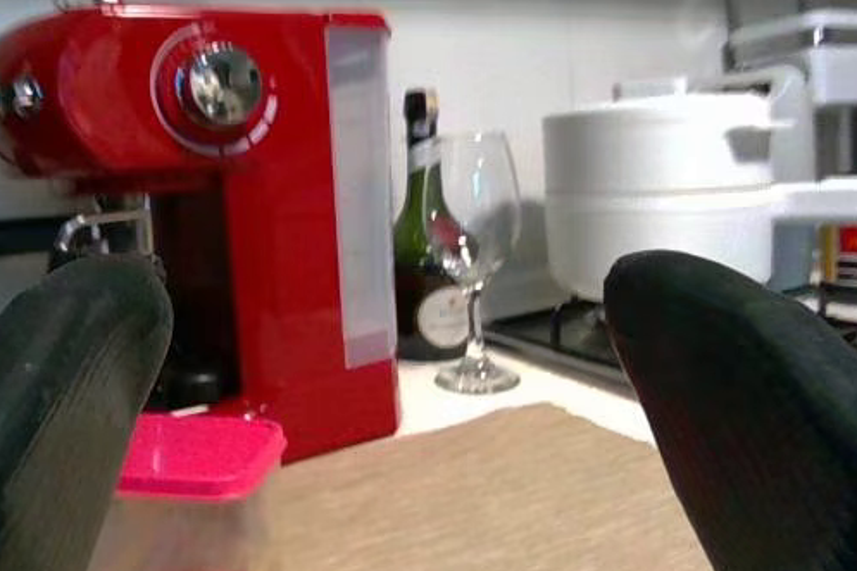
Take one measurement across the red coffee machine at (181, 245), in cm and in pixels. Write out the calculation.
Real span: about 24.0 cm
Edge pixels: (175, 7), (186, 404)
Span in the image = sqrt((186 - 175)^2 + (404 - 7)^2) = 397 px
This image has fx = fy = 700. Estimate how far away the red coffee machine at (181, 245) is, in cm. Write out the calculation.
Distance = focal length * real span / span in the image = 700 * 24.0 / 397 = 42.3 cm
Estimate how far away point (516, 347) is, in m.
0.64
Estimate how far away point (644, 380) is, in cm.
9.0
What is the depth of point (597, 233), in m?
0.60
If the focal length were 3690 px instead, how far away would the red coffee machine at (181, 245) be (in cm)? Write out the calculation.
Distance = focal length * real span / span in the image = 3690 * 24.0 / 397 = 223.1 cm
